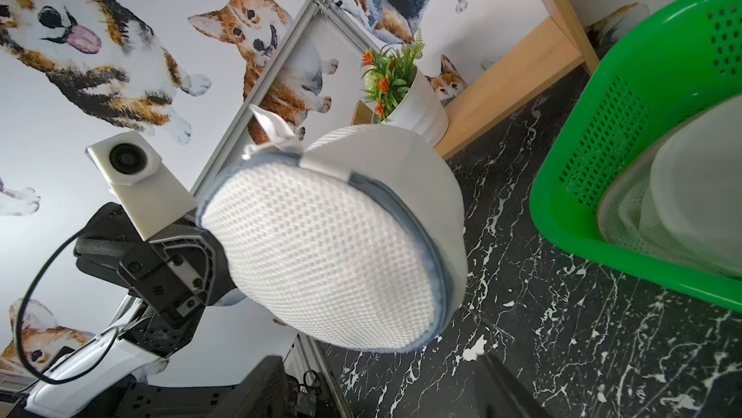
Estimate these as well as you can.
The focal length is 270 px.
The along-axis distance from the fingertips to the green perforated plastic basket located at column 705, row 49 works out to 259 mm.
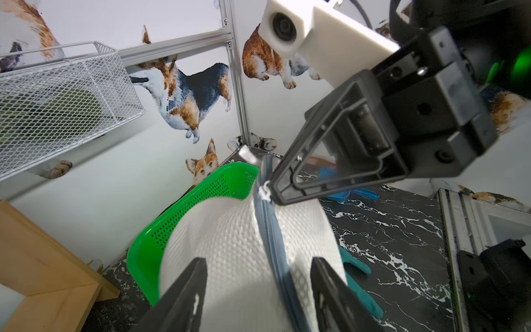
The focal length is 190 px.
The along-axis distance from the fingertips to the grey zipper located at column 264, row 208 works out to 28 mm.
